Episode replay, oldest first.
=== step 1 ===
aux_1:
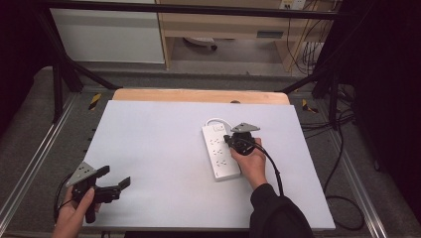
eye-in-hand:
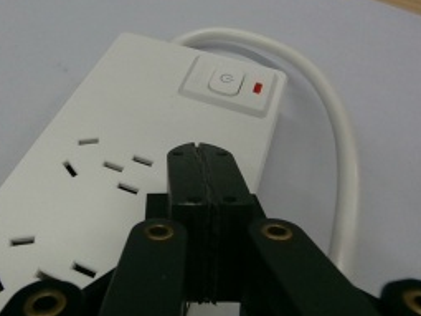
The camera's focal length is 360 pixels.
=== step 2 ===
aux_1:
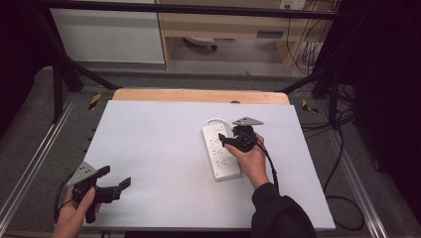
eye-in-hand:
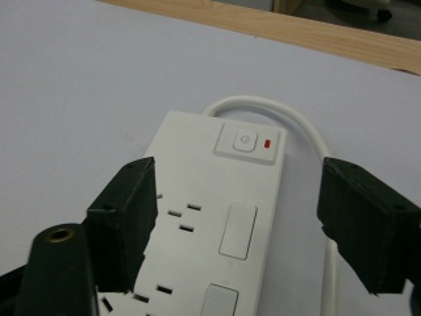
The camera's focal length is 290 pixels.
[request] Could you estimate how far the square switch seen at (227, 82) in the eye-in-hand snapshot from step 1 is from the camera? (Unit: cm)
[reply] 15.7
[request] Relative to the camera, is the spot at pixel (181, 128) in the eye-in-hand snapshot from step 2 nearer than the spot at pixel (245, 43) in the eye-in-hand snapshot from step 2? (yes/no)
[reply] Yes.
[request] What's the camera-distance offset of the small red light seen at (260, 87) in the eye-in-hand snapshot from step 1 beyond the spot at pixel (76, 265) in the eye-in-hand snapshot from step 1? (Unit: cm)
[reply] 5.0
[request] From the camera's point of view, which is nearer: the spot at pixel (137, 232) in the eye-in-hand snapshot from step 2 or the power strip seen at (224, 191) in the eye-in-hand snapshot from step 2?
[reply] spot at pixel (137, 232) in the eye-in-hand snapshot from step 2
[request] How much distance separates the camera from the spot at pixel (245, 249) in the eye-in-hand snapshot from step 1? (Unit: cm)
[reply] 7.5
